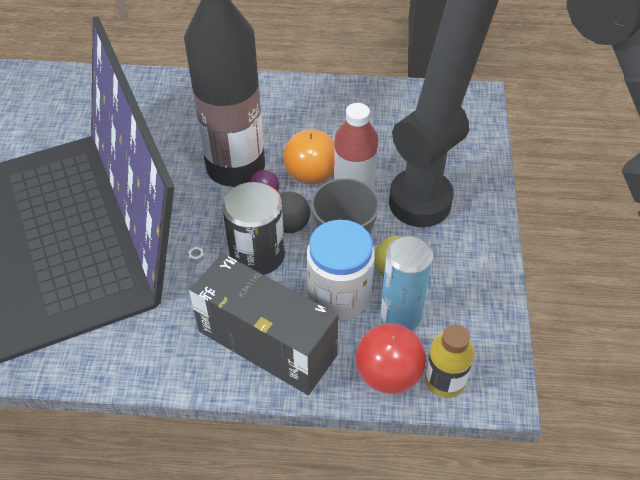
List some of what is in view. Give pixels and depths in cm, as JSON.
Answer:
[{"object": "can", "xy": [254, 226], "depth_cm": 95.8}, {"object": "laptop", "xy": [84, 222], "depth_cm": 108.5}]

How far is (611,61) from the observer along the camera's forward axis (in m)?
2.663

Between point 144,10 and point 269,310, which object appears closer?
point 269,310

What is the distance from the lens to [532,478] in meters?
1.767

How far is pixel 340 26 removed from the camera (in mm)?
2786

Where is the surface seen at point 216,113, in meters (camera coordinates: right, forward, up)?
(-0.135, 1.031, 0.165)

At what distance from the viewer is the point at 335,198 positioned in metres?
1.058

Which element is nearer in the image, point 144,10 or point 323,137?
point 323,137

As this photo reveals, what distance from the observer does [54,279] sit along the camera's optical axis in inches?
40.35

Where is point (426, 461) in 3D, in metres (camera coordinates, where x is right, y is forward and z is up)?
(0.242, 1.792, -0.503)

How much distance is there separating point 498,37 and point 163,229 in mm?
2122

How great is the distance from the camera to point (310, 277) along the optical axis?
0.960 m

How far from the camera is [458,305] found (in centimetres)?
101.3

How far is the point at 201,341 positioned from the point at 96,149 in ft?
1.222

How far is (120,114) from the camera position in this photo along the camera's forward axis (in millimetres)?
997

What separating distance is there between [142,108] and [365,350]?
0.584m

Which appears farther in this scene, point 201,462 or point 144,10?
point 144,10

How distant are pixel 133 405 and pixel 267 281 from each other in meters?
0.216
